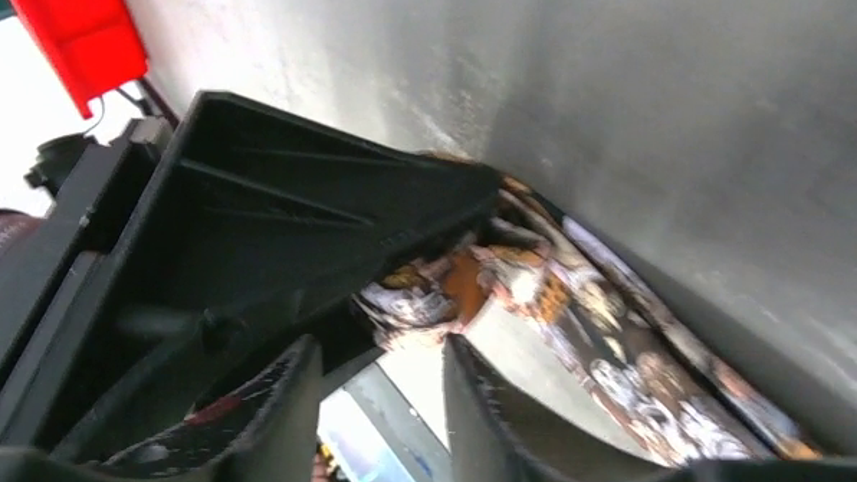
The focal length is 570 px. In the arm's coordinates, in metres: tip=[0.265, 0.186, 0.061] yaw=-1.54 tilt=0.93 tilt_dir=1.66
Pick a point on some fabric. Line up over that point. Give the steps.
Fabric: pixel (642, 364)
Where the gripper would land: (477, 285)
Error right in the image ~ 0.046 m
Error up in the image ~ 0.010 m (measured parallel to the ground, though from here the point appears below the landing spot)
Image right, in the arm's axes = (cos(yaw), sin(yaw)) = (cos(-1.54), sin(-1.54)) = (0.031, -1.000)
Image up, in the arm's axes = (-sin(yaw), cos(yaw)) = (1.000, 0.031)
Move = error right * image right + error up * image up = 0.046 * (0.031, -1.000) + 0.010 * (1.000, 0.031) = (0.011, -0.046) m
Goal = tip + move = (0.265, 0.186) + (0.011, -0.046) = (0.276, 0.140) m
Length of the move = sqrt(0.011**2 + (-0.046)**2) = 0.047 m
Lined up to begin with (within 0.02 m)? 0.047 >= 0.02, so no
